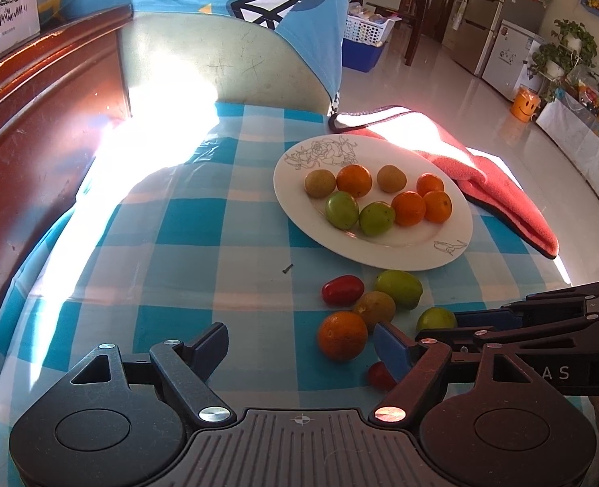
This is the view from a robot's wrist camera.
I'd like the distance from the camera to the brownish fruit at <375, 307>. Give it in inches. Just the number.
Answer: 7.6
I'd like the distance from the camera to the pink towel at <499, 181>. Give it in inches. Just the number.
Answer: 11.9
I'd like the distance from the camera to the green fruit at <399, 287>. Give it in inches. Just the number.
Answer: 8.1
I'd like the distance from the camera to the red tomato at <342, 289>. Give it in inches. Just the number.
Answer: 8.1
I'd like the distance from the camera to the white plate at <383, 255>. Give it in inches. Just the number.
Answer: 9.2
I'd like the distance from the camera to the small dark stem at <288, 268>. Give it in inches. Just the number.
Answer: 9.1
